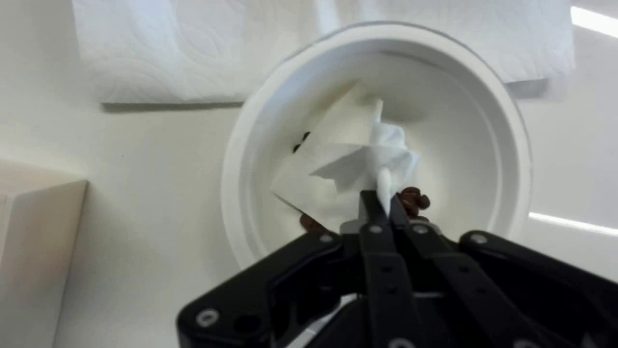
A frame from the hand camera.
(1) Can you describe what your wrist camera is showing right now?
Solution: I'm looking down at a round white bowl on a white surface, with some small dark brown pieces and pale, paper-like scraps inside it. My black gripper reaches in from the bottom of the view, right by a crumpled white piece. A white paper sheet lies behind the bowl, and part of a pale box-like object shows at the left edge.
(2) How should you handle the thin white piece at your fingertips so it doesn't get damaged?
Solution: I should pinch it gently and lift it slowly, since thin, paper-like material can tear easily.
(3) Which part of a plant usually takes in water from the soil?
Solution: A plant usually takes in water from the soil through its roots.
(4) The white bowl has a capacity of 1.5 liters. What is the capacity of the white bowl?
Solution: The white bowl has a capacity of 1.5 liters.
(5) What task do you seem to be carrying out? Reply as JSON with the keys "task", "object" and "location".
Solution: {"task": "picking up or placing a piece of paper", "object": "crumpled white paper-like piece", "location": "round white bowl"}
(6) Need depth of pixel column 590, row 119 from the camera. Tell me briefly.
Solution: That's 24.3 centimeters.
